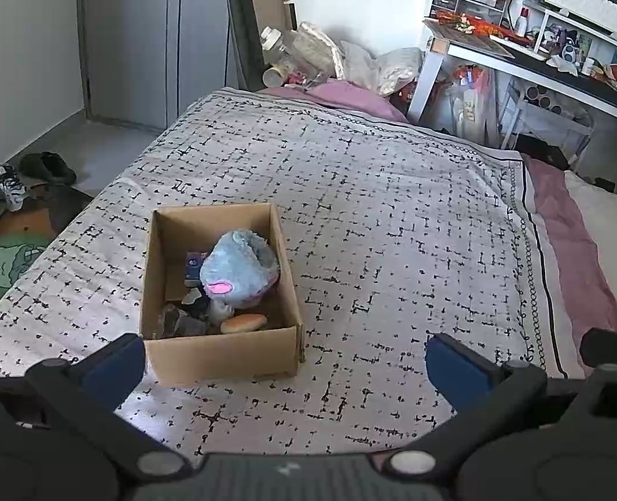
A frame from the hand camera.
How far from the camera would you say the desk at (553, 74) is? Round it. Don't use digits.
eighty-five centimetres
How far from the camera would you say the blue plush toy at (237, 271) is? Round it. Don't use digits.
forty-four centimetres
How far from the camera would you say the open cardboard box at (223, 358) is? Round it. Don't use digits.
thirty-nine centimetres
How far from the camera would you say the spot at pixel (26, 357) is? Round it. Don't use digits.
forty centimetres
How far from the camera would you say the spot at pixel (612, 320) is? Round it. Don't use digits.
fifty-three centimetres
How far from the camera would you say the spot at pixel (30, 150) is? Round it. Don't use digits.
one hundred forty-one centimetres
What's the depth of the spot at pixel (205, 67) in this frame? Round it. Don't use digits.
one hundred forty-nine centimetres
